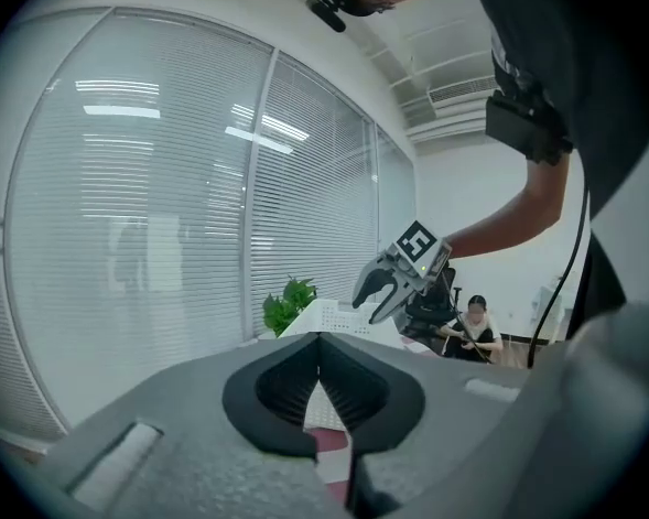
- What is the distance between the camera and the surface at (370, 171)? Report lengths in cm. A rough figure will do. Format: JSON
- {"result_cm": 131}
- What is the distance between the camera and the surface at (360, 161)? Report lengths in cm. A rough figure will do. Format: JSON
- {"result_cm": 121}
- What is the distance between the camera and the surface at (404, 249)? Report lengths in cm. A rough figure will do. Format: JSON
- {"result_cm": 26}
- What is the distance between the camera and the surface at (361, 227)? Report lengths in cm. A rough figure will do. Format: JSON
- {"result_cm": 126}
